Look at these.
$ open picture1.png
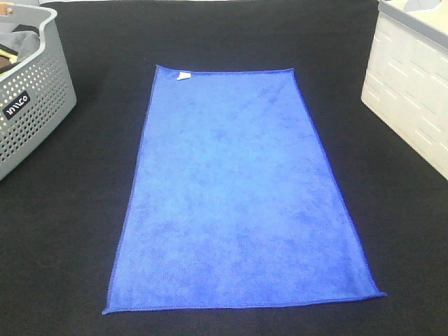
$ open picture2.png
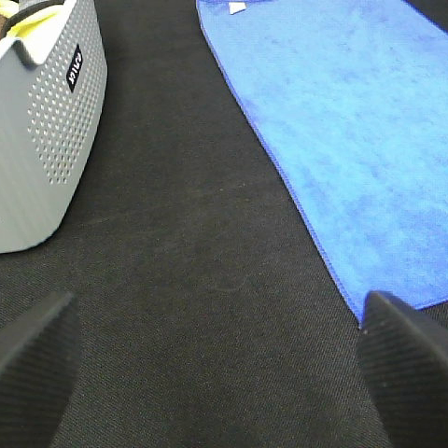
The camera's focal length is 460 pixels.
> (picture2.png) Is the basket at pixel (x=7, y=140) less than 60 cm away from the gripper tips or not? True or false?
True
